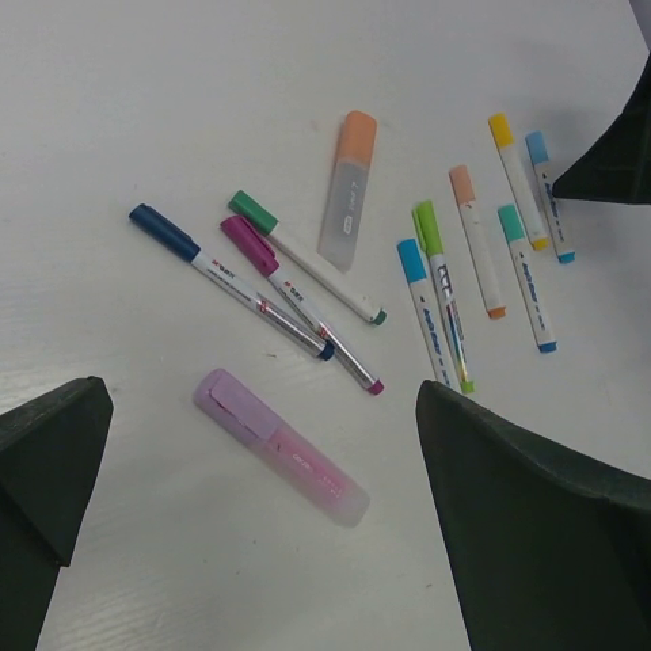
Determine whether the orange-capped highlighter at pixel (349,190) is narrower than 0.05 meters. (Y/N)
Y
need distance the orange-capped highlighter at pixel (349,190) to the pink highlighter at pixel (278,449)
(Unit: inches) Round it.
7 inches
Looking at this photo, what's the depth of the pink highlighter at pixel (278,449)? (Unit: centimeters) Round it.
Roughly 28 centimeters.
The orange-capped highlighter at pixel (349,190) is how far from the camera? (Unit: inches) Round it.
Its depth is about 14 inches.
